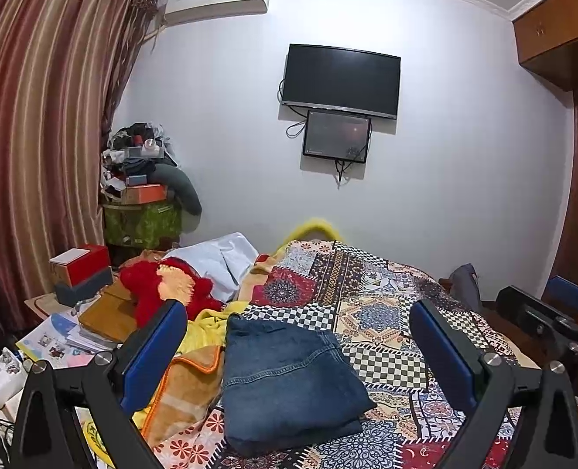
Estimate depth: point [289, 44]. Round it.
Looks like 1.50 metres.
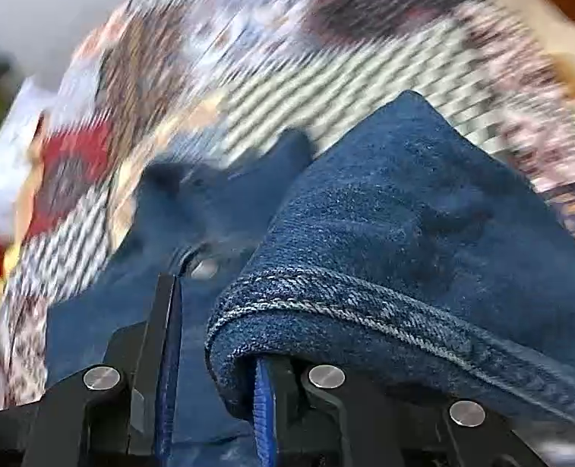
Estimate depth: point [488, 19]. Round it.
Looks like 0.42 metres.
